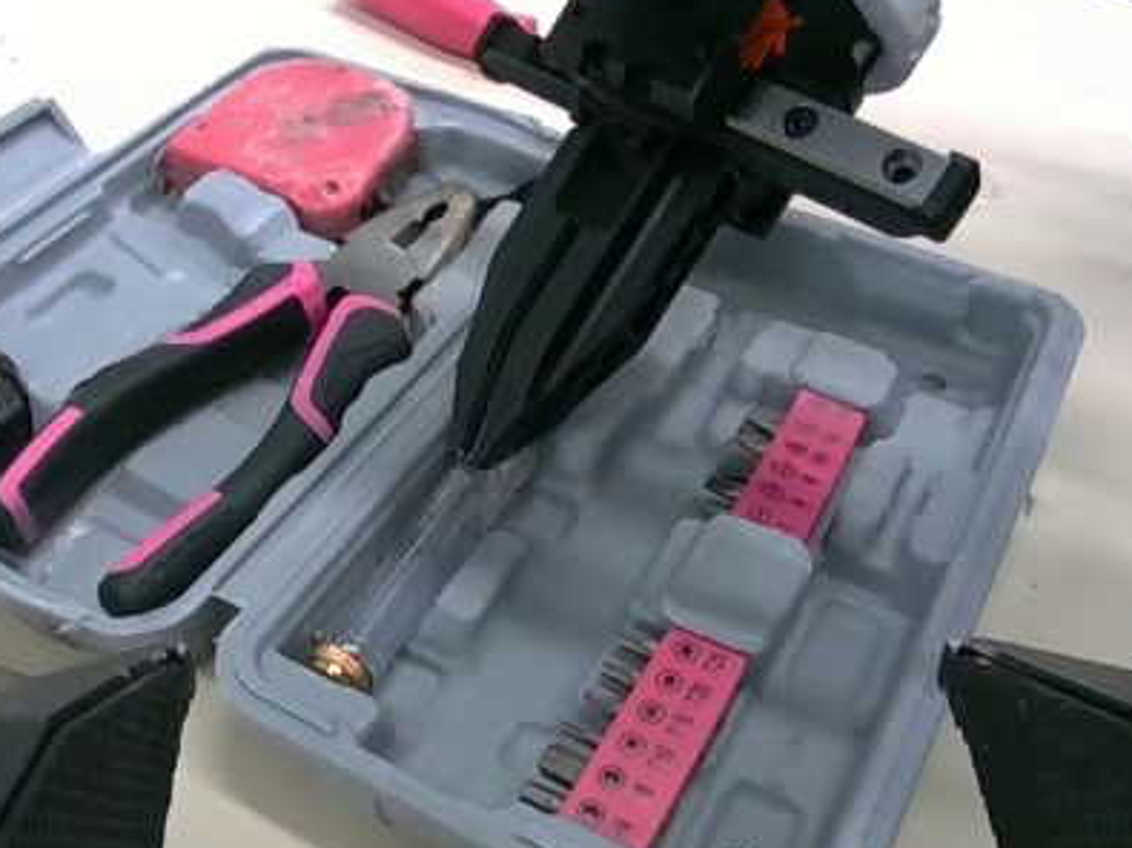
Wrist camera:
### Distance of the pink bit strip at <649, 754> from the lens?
19.2 centimetres

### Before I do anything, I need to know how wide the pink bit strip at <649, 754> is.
1.6 centimetres

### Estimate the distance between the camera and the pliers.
26.2 centimetres

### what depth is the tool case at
27.4 centimetres

